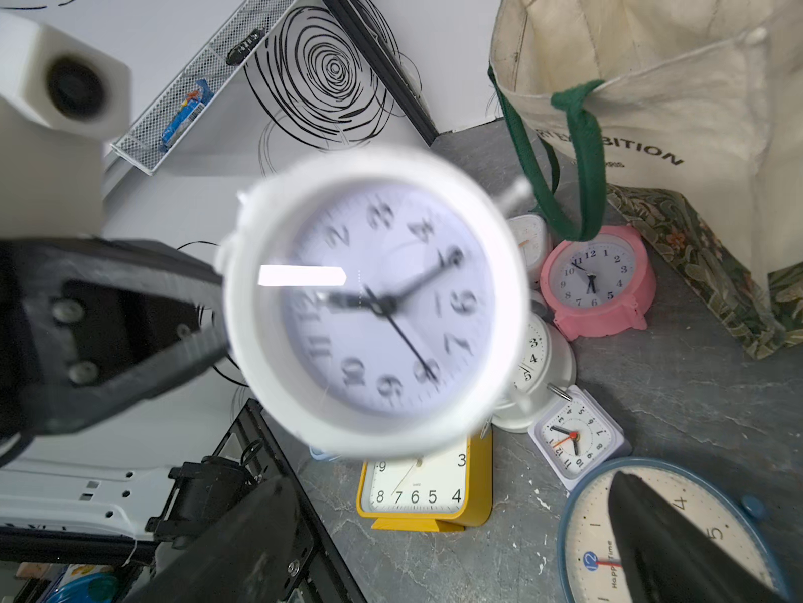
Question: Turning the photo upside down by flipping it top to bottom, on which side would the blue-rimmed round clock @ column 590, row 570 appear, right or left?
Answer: right

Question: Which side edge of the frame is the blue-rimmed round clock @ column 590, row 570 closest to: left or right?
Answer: right

